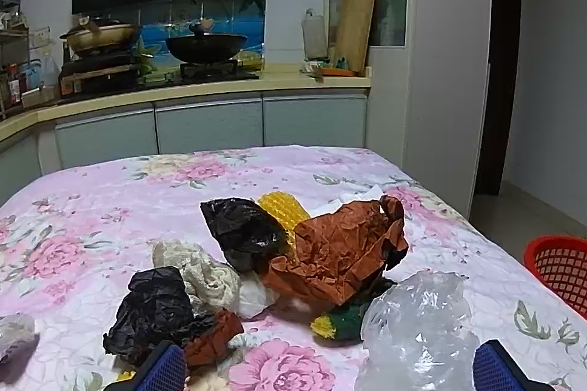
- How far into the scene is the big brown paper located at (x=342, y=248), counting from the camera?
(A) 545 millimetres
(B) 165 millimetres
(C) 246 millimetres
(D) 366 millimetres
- C
